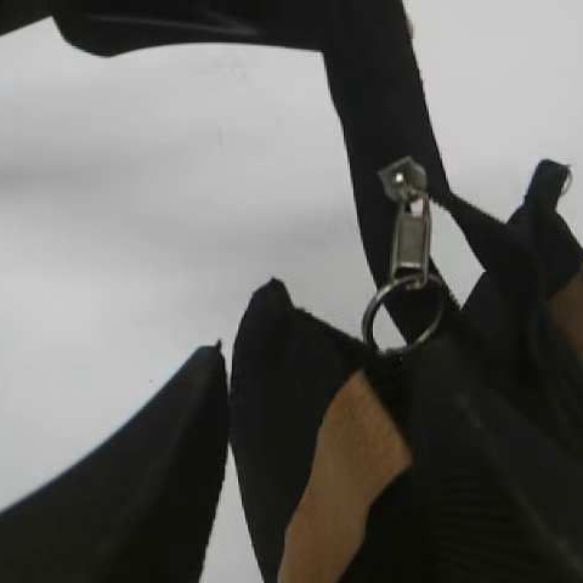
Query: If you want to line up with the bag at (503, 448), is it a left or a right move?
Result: Right
